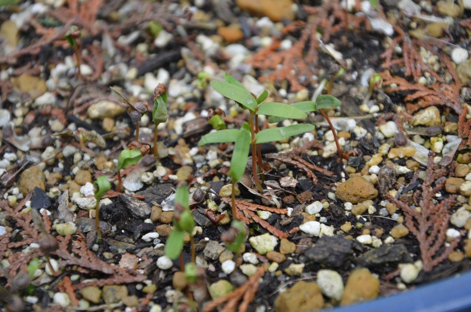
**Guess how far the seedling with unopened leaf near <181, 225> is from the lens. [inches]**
6.6 inches

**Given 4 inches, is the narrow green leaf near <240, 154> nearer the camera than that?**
no

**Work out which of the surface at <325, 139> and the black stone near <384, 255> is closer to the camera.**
the black stone near <384, 255>

